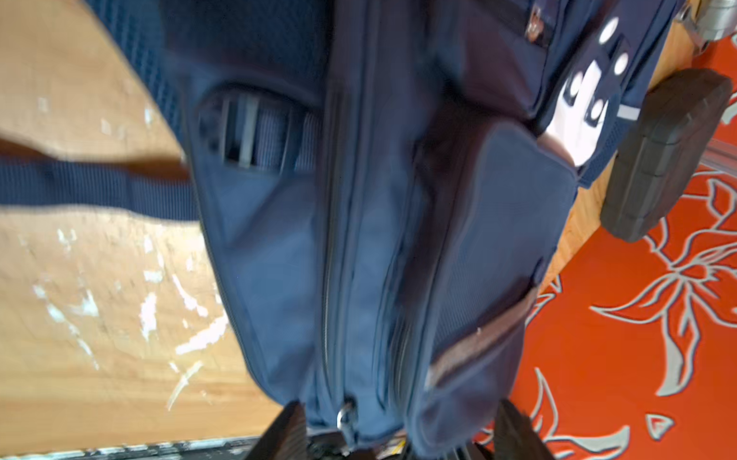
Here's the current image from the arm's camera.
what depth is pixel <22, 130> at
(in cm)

The camera is 15.6cm from pixel <22, 130>.

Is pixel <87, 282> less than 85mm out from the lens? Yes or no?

No.

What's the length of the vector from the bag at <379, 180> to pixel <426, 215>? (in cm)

2.5cm

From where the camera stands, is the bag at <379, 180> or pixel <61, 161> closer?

The bag at <379, 180>.

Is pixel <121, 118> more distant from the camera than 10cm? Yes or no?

Yes.

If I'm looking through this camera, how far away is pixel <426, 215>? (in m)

0.139m, roughly.

